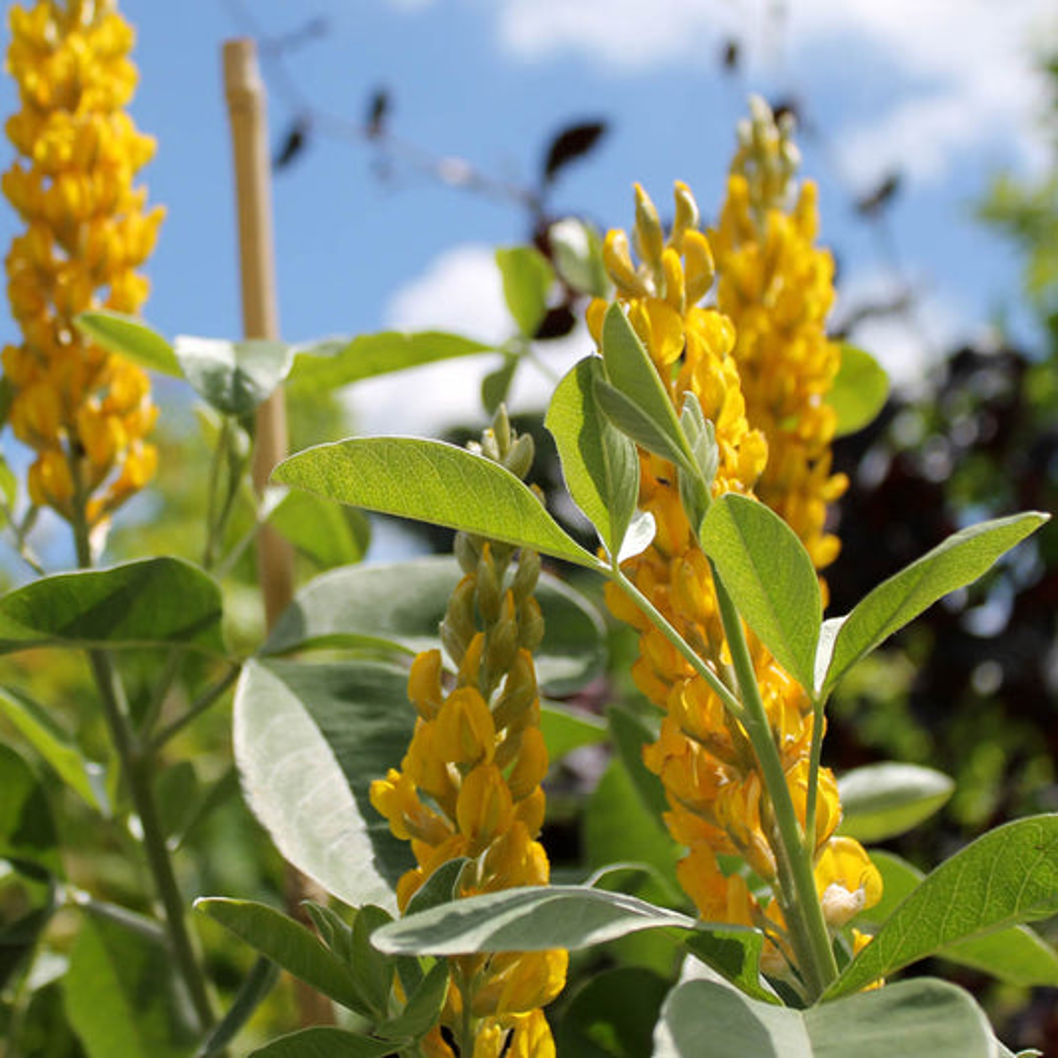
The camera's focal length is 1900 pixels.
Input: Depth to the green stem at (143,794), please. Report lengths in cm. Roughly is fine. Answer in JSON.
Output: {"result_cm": 47}
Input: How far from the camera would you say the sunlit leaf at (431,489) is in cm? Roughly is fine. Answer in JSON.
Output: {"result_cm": 31}
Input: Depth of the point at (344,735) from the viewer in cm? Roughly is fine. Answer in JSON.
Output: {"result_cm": 41}
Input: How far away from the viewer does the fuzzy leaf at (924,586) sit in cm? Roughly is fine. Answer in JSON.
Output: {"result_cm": 31}
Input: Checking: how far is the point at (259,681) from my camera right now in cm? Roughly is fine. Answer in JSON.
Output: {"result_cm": 43}
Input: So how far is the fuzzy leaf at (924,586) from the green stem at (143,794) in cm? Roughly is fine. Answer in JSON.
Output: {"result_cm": 23}
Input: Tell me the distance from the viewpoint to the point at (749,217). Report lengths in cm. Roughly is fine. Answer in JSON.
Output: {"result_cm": 46}
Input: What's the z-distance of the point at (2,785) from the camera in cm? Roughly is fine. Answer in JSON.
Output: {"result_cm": 48}
